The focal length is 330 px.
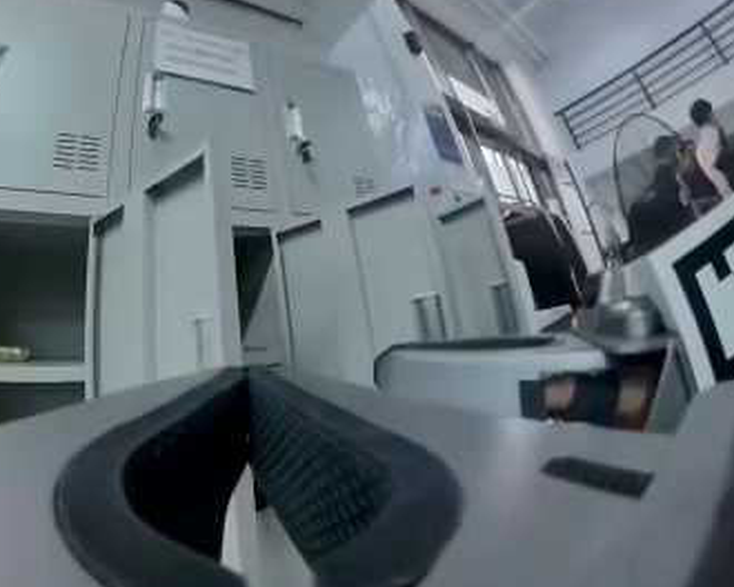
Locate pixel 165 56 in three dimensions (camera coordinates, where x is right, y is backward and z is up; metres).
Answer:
(-0.345, -0.434, 0.431)

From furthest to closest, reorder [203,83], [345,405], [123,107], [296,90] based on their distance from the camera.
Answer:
[296,90]
[203,83]
[123,107]
[345,405]

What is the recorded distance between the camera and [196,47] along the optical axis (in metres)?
0.486

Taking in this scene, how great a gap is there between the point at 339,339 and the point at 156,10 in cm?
142.1

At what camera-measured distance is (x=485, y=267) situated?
60.7 centimetres

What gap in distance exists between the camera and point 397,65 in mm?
1966

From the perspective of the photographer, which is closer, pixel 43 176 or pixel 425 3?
pixel 43 176

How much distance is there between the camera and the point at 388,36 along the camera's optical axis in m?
2.026

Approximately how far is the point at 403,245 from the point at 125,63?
1.831 feet

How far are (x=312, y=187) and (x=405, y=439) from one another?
60.8 centimetres

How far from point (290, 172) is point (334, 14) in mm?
1375

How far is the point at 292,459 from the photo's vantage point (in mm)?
94

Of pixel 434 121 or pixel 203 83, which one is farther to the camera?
pixel 434 121

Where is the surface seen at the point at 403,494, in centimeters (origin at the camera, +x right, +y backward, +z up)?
(0.9, -6.4, -3.8)

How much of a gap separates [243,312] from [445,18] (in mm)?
5270

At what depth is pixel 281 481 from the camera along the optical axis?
9.9 cm

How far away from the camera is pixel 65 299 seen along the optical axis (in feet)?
1.699

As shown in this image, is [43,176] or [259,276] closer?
[43,176]

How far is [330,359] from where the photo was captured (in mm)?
508

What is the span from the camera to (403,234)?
0.459m

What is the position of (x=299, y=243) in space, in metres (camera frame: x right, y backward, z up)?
(-0.107, -0.538, 0.080)

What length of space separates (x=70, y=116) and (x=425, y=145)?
3.511ft

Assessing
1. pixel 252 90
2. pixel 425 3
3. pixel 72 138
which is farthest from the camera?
pixel 425 3
